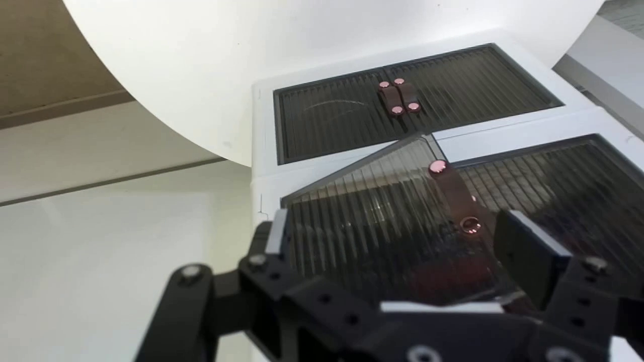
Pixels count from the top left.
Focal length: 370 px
Is the camera more than 20 inches away from the door at (372, 221)? Write 1 for yes and 0 for no.
0
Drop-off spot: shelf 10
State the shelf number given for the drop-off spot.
10
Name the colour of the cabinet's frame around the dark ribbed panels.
White
Estimate the distance that separates the door at (372, 221) and pixel (354, 137). (in inches)
Approximately 6.7 inches
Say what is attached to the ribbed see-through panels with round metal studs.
Dark reddish-brown straps
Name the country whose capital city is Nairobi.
Kenya
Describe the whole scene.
A pale cabinet with dark, see-through ribbed doors stands beside a round white surface. The doors have reddish-brown straps with shiny round studs, and one of them is partly open. Black gripper parts show in the foreground, with a pale floor to the left.
